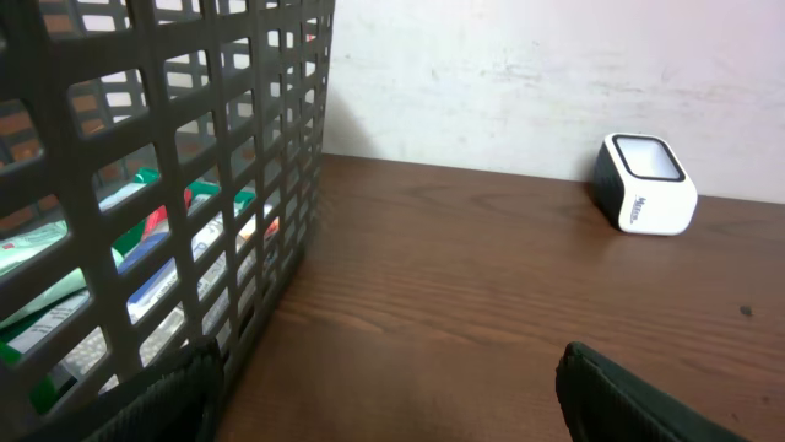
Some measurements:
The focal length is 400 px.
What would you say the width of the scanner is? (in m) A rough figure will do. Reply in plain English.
The breadth of the scanner is about 0.13 m.
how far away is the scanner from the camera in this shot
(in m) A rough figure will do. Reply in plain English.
The distance from the camera to the scanner is 0.46 m.
